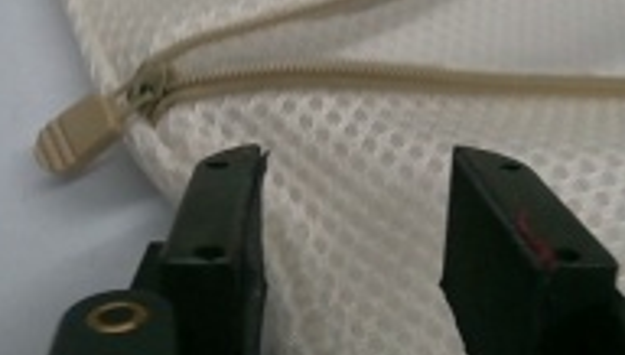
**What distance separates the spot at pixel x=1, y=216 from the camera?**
13cm

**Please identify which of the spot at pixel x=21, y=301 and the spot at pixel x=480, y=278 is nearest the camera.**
The spot at pixel x=480, y=278

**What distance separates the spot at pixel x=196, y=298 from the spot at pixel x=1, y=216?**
7cm

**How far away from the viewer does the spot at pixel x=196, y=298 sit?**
7cm

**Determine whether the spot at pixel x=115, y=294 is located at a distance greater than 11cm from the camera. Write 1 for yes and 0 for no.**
0

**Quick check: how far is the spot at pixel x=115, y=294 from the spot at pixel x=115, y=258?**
6cm

